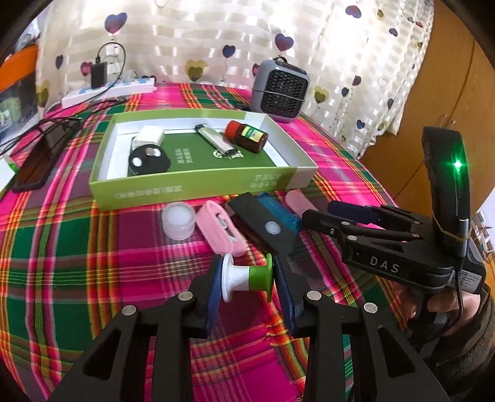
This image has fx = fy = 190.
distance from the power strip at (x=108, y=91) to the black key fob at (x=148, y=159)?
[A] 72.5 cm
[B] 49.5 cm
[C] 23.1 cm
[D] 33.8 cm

D

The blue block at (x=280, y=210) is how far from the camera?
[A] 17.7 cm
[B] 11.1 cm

A

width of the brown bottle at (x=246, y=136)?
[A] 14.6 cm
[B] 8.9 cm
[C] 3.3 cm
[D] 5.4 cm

C

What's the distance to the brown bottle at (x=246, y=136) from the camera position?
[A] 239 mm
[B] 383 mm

A

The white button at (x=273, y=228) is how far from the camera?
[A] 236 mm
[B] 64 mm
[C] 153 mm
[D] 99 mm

C

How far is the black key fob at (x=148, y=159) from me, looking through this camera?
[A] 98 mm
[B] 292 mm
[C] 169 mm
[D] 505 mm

C

